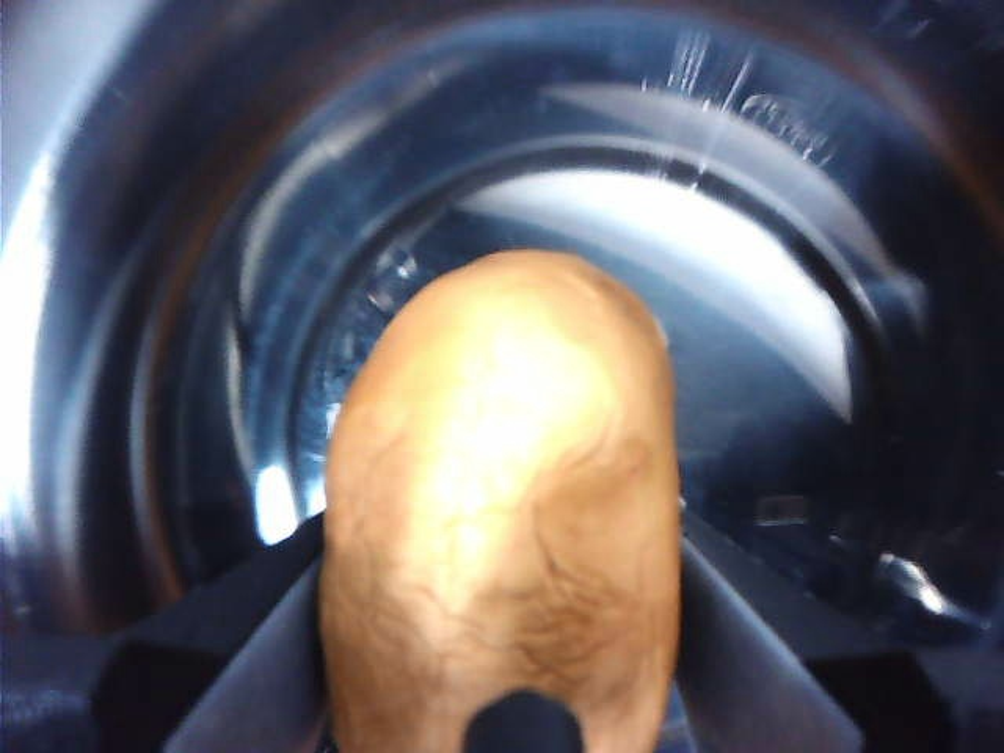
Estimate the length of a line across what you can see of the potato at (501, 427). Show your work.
True size ≈ 5.9 cm
Edges: (501, 253), (501, 697)
Apparent size = 697 - 253 = 444 px
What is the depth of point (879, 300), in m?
0.168
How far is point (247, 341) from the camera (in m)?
0.166
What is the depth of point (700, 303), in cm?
18.0
